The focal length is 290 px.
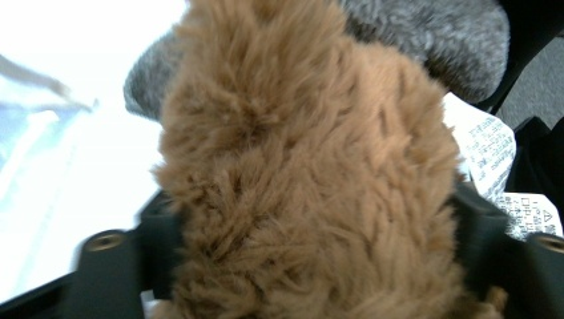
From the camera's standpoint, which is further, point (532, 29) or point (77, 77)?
point (532, 29)

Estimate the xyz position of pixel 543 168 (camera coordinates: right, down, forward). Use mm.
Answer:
(255, 8, 280)

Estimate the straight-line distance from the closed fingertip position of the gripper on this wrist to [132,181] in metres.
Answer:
0.155

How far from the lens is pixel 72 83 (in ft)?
0.800

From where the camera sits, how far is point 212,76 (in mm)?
73

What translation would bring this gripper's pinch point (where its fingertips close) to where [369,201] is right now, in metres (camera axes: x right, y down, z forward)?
(0.011, 0.002, -0.044)

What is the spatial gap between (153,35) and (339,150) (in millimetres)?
254

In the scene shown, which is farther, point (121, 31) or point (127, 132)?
point (121, 31)

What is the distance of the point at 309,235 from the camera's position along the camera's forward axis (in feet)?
0.222

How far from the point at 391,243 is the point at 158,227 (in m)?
0.056

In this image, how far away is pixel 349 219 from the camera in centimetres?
6.9

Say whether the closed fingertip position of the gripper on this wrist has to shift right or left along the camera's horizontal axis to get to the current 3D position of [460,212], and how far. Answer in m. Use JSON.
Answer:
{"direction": "right", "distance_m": 0.036}

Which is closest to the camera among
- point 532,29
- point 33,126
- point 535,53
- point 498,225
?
point 498,225

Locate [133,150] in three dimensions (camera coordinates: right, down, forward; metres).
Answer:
(-0.114, -0.007, 0.220)

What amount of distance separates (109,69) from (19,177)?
108 mm

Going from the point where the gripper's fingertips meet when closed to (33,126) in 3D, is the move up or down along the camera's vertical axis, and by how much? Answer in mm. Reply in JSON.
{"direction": "up", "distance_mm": 34}

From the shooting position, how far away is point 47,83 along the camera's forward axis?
0.652 feet

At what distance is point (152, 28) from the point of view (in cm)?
26.1

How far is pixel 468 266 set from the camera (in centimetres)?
7.0

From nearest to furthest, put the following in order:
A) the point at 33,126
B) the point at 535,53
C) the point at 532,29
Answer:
1. the point at 33,126
2. the point at 532,29
3. the point at 535,53

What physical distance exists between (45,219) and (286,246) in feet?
0.718

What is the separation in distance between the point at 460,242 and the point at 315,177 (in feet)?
0.133

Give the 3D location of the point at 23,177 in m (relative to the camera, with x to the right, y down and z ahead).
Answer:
(-0.195, 0.013, 0.216)

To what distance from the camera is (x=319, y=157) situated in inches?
2.74

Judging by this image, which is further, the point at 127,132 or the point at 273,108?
the point at 127,132

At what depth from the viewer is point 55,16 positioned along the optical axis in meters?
0.271
